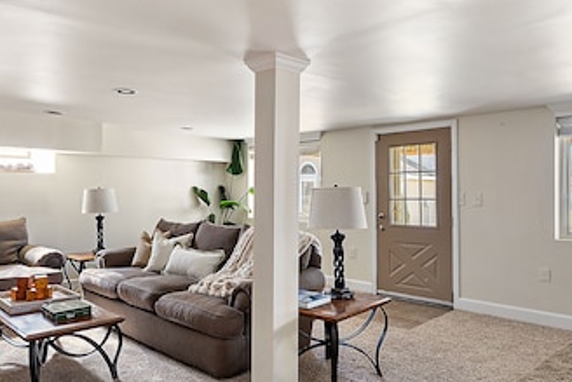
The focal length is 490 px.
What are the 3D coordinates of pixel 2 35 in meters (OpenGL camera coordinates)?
(-1.49, 0.81, -2.49)

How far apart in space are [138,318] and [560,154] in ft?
13.1

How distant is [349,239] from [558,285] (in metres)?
2.27

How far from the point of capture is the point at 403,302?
220 inches

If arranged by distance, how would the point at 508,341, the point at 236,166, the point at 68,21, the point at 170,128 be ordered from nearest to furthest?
1. the point at 68,21
2. the point at 508,341
3. the point at 170,128
4. the point at 236,166

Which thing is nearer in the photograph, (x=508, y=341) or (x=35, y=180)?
(x=508, y=341)

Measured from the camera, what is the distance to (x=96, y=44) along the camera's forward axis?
106 inches

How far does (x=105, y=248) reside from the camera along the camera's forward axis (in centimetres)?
630

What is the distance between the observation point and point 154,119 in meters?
5.40

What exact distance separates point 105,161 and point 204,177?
1.62 m

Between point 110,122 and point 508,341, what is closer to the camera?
point 508,341

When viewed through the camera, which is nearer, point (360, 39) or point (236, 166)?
point (360, 39)

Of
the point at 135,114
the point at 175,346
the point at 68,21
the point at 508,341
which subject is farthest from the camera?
the point at 135,114

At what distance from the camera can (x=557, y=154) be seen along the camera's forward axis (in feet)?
15.4

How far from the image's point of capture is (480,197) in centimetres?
514

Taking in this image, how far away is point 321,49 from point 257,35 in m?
0.44

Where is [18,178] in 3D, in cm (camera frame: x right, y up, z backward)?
(-312, 14, -551)

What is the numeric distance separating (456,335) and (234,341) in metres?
2.10

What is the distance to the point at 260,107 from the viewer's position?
9.53 feet

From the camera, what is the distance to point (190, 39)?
2602 millimetres

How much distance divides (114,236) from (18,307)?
3.27 meters

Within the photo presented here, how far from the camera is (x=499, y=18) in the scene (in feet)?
7.76

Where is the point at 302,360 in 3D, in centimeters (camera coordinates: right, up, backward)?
(11, -125, -364)
